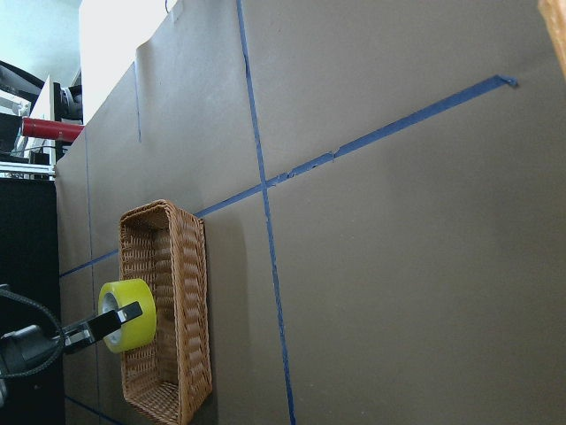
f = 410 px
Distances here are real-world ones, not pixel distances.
The Euclidean distance from the spot at pixel (x=348, y=172) to the spot at pixel (x=438, y=372) measures 208 mm.
The distance between the lens and the spot at pixel (x=158, y=50) is 813 mm.
The depth of the spot at pixel (x=34, y=253) is 1418 mm.
The estimated depth of the spot at pixel (x=348, y=172) from the camera is 434 mm.
